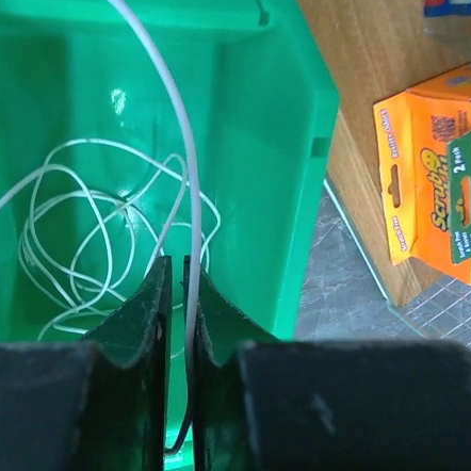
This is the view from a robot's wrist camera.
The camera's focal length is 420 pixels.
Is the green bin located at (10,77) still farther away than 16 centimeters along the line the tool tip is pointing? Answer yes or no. no
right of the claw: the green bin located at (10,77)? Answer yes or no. no
